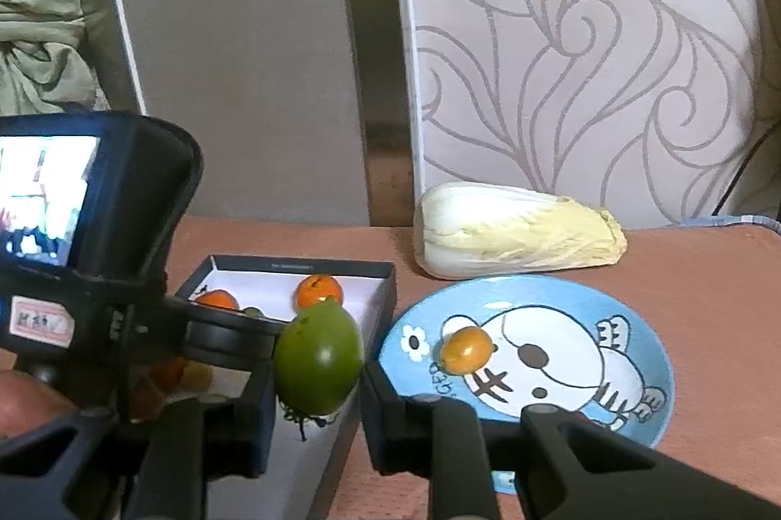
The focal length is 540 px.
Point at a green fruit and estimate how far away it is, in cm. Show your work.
Location: (318, 356)
Edge pixels: (274, 358), (362, 358)
Apparent size = 362 - 274 = 88 px
Actual size ≈ 2.4 cm
Depth = focal length × actual size / apparent size = 540 × 2.4 / 88 = 14.7 cm
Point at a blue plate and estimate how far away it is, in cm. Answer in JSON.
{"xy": [570, 347], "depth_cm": 35.9}
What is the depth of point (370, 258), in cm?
51.2
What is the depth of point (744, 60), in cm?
43.2
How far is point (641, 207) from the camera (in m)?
0.57
